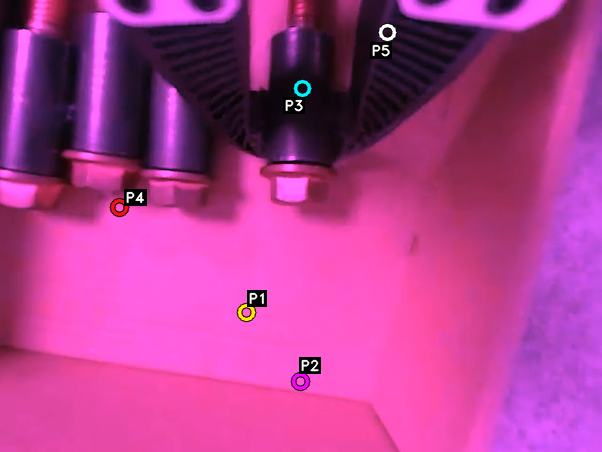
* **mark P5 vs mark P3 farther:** mark P3
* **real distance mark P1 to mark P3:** 0.066 m
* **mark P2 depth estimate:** 0.131 m
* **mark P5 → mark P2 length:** 0.100 m
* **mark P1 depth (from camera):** 0.128 m
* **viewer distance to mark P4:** 0.122 m
